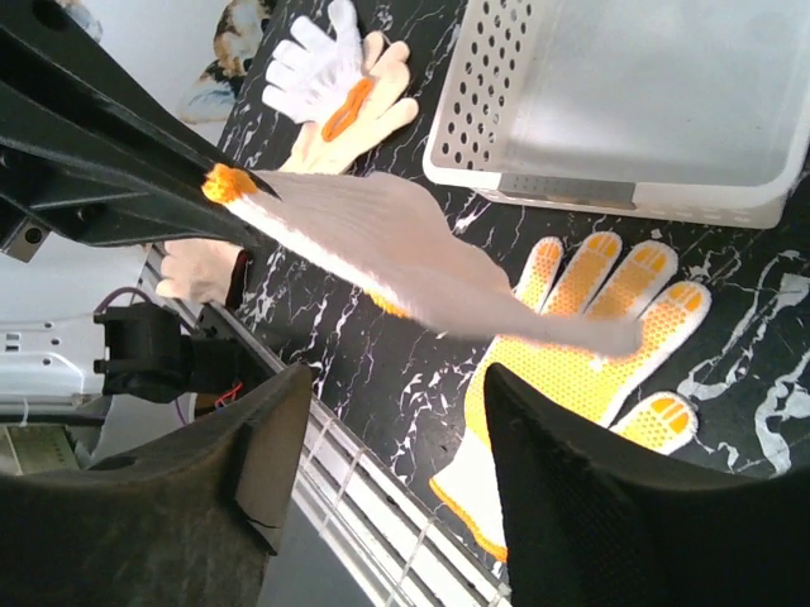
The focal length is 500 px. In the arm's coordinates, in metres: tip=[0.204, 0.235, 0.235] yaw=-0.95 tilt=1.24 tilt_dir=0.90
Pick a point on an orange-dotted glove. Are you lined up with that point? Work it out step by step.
Orange-dotted glove: pixel (586, 385)
Going straight down, the gripper lands at: (612, 412)
Gap right in the image ≈ -0.015 m
Gap up in the image ≈ 0.019 m
Image right, in the arm's axes = (cos(yaw), sin(yaw)) = (cos(-0.95), sin(-0.95)) = (0.582, -0.813)
Image up, in the arm's axes = (-sin(yaw), cos(yaw)) = (0.813, 0.582)
Move = gap right × image right + gap up × image up = -0.015 × (0.582, -0.813) + 0.019 × (0.813, 0.582) = (0.007, 0.023) m
Goal = tip + move = (0.204, 0.235) + (0.007, 0.023) = (0.211, 0.258) m
Length of the move = √(0.007² + 0.023²) = 0.024 m
Lined up (within 0.02 m)? 0.024 ≥ 0.02, so no
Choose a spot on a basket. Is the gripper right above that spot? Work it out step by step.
Basket: pixel (639, 108)
Going straight down, the gripper lands at: (612, 412)
Gap right in the image ≈ 0.042 m
Gap up in the image ≈ 0.203 m
Image right, in the arm's axes = (cos(yaw), sin(yaw)) = (cos(-0.95), sin(-0.95)) = (0.582, -0.813)
Image up, in the arm's axes = (-sin(yaw), cos(yaw)) = (0.813, 0.582)
Move = gap right × image right + gap up × image up = 0.042 × (0.582, -0.813) + 0.203 × (0.813, 0.582) = (0.189, 0.084) m
Goal = tip + move = (0.204, 0.235) + (0.189, 0.084) = (0.393, 0.319) m
Length of the move = √(0.189² + 0.084²) = 0.207 m
Lined up (within 0.02 m)? 0.207 ≥ 0.02, so no
